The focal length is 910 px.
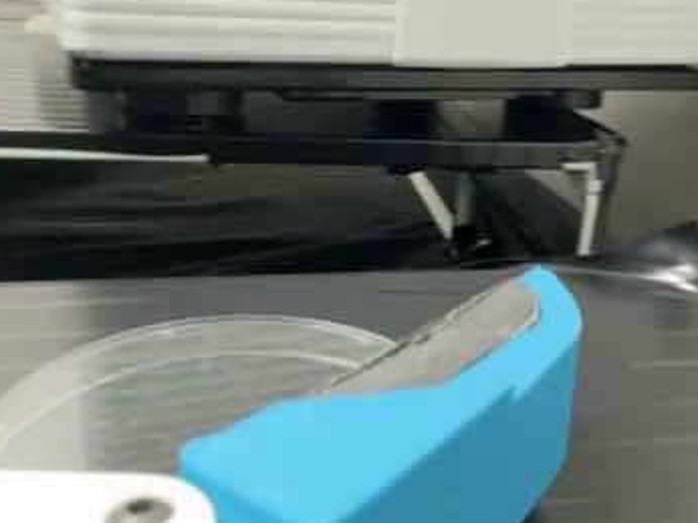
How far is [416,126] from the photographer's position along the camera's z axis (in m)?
0.368

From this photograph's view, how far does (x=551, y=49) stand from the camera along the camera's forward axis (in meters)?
0.327

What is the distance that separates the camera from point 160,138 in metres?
0.363

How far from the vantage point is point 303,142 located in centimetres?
36.5

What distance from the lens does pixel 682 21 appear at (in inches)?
13.14

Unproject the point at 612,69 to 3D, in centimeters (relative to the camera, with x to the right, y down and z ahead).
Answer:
(10.2, -7.4, 34.2)

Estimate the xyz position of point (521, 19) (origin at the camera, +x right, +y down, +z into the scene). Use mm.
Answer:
(62, -88, 321)

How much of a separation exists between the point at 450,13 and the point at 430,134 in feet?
0.197

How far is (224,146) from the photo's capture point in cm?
36.7

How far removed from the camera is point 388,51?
31.8 cm

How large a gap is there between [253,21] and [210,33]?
15 mm

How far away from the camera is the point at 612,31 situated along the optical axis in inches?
12.97

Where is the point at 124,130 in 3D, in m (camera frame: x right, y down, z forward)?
(-0.088, -0.052, 0.362)

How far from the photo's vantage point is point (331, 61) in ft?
1.048
